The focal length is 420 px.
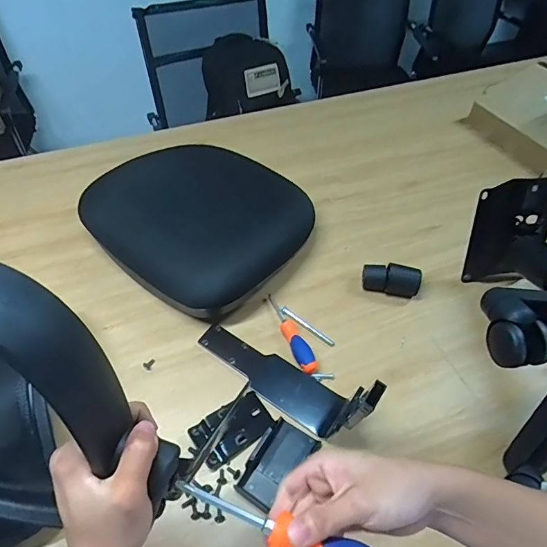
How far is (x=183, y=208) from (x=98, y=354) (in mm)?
658

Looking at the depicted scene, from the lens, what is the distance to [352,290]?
85.8 cm

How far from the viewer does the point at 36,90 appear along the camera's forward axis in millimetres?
2124

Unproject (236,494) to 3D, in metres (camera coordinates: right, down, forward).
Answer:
(-0.054, 0.322, 0.612)

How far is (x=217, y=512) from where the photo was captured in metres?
0.599

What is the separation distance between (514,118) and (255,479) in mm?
1131

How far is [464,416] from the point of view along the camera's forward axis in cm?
70.3

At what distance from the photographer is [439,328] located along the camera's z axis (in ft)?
2.635

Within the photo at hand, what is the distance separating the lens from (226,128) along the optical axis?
4.260ft

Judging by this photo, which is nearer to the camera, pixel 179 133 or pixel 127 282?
pixel 127 282

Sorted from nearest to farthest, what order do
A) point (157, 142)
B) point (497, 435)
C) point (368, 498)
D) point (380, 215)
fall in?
point (368, 498) < point (497, 435) < point (380, 215) < point (157, 142)

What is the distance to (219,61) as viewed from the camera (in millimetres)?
1416

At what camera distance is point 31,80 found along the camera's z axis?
2.107 m

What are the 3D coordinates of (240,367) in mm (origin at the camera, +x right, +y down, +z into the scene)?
(-58, 166, 746)

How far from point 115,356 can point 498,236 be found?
2.485 ft

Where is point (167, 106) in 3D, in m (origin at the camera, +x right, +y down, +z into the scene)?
(-0.393, -0.618, 1.555)

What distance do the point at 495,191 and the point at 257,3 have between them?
115.0cm

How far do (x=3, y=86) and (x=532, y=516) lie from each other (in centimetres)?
224.4

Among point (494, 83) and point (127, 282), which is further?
point (494, 83)

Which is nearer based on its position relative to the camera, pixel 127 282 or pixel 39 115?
pixel 127 282

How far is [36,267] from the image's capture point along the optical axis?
0.891 metres

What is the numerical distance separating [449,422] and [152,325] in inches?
21.93

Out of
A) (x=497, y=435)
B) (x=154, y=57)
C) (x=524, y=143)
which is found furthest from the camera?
(x=154, y=57)
